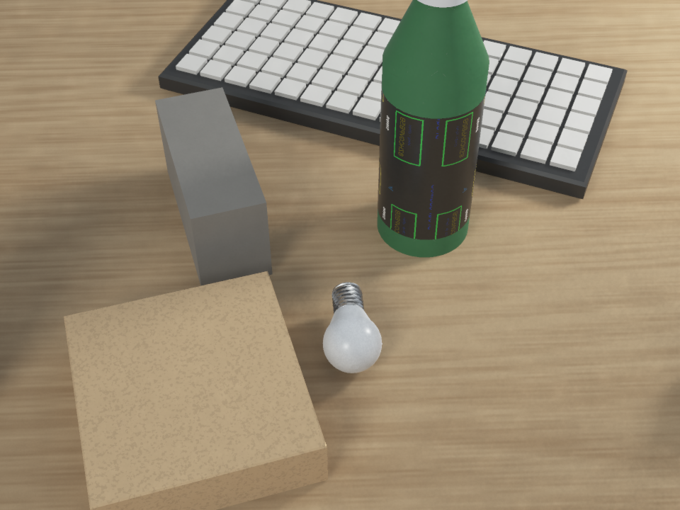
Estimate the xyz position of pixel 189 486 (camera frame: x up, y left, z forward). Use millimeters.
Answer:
(-105, 68, 439)

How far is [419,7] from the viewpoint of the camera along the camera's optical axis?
0.473 metres

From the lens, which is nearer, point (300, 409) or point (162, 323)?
point (300, 409)

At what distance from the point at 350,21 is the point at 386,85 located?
0.226 m

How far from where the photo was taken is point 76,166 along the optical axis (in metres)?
0.631

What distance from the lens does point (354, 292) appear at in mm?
526

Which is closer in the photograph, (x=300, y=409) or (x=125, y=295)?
(x=300, y=409)

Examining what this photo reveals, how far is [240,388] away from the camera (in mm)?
472

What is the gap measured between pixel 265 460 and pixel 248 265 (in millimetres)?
141

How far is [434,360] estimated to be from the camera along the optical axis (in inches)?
20.52

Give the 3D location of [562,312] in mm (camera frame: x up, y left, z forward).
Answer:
(-32, -124, 544)

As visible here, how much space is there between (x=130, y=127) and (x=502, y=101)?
251 millimetres

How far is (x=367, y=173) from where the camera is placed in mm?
624

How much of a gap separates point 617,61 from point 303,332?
1.101 feet

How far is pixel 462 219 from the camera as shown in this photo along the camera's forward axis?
56.4 centimetres

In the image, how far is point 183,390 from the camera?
0.471m
